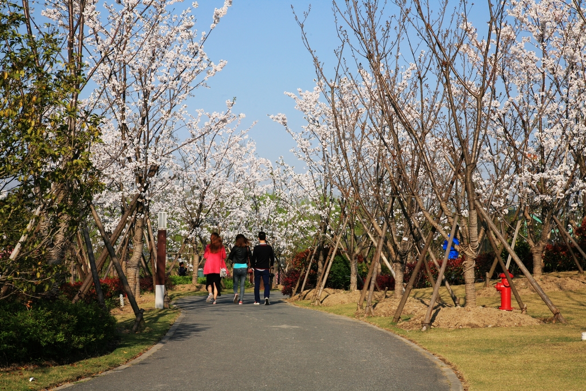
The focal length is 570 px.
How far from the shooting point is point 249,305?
16.8 meters

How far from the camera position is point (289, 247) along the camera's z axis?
35.0 metres

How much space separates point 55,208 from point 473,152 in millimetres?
7938

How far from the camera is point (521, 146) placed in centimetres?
1488

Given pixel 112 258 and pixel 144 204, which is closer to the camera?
pixel 112 258

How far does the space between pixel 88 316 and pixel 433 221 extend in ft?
24.2

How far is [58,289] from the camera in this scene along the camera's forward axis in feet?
32.2

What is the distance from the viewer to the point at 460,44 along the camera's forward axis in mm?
11688

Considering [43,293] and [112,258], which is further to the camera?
[112,258]

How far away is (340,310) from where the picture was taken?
1580 cm

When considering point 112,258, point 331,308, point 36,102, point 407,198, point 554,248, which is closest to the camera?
point 36,102

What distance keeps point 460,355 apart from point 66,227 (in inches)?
240

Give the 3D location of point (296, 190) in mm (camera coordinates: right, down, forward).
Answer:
(164, -215, 25000)

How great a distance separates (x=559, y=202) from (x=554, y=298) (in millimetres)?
2990

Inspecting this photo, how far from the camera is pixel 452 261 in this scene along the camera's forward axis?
21812 mm

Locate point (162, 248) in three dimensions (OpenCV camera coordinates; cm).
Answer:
(-330, 134, 1431)

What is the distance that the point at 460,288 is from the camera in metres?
19.1

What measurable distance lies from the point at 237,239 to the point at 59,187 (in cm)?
898

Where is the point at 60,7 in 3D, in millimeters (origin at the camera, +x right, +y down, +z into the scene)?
(-4907, -3954, 11953)

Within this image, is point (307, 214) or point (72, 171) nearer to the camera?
point (72, 171)

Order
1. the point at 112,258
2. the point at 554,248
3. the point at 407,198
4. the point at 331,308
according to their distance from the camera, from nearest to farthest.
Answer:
the point at 112,258 < the point at 407,198 < the point at 331,308 < the point at 554,248

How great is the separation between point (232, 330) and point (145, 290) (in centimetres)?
1363

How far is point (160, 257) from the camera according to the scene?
14.3m
